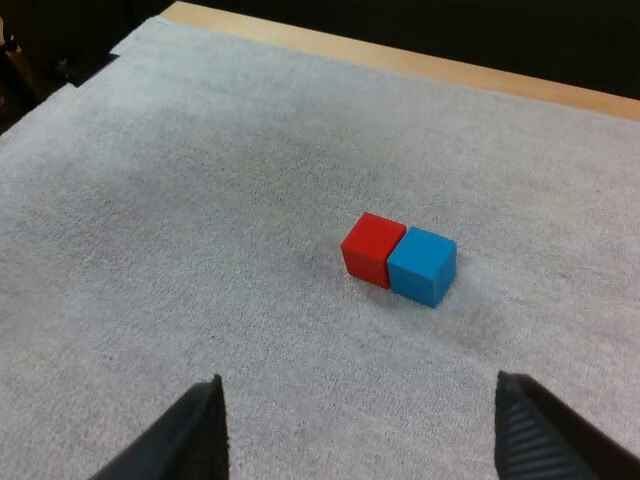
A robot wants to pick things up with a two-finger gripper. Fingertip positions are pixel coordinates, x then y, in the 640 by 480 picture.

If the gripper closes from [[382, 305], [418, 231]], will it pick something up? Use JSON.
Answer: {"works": true}

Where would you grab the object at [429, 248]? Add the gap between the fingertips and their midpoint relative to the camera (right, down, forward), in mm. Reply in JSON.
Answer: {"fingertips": [[429, 325], [458, 242]], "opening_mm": 83, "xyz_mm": [93, 26, 483]}

